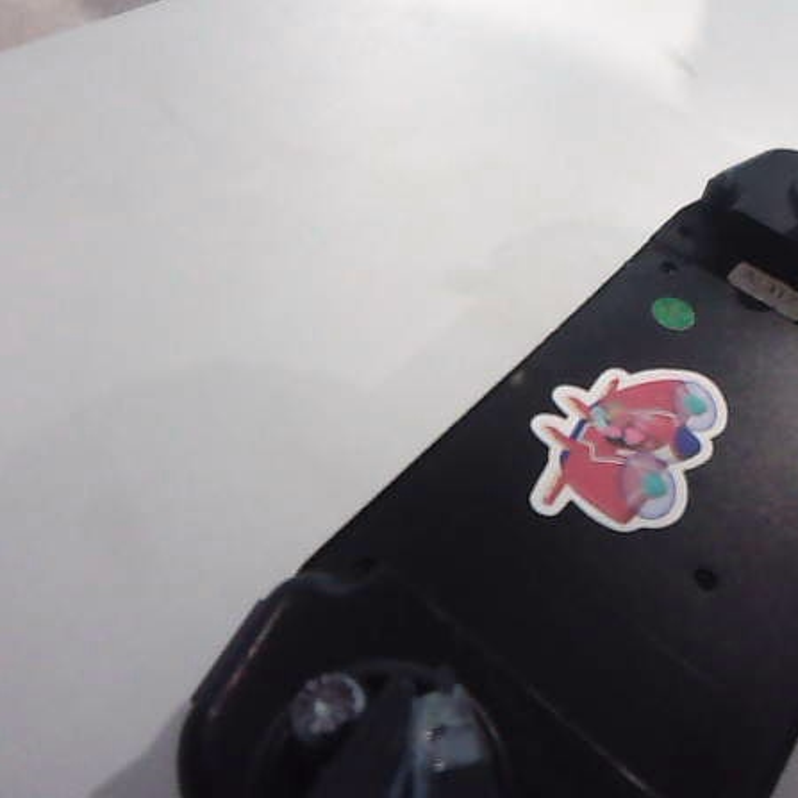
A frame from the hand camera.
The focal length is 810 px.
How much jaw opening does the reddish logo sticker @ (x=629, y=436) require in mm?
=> 35 millimetres.
